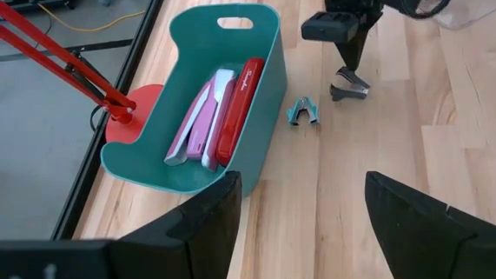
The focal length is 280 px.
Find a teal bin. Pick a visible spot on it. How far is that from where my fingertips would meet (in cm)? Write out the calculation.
Where the fingertips would meet: pixel (306, 186), depth ~ 11.0 cm
Teal bin: pixel (214, 47), depth ~ 47.2 cm
Forward = object depth - fingertip depth = 47.2 - 11.0 = 36.2 cm
Right of the fingertips ~ -12.0 cm
Down from the fingertips ~ -17.0 cm
Total distance = sqrt(forward**2 + right**2 + down**2) = sqrt(36.2**2 + (-12.0)**2 + (-17.0)**2) = 41.8 cm
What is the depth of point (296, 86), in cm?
46.1
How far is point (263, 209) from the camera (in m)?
0.382
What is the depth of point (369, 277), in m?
0.317
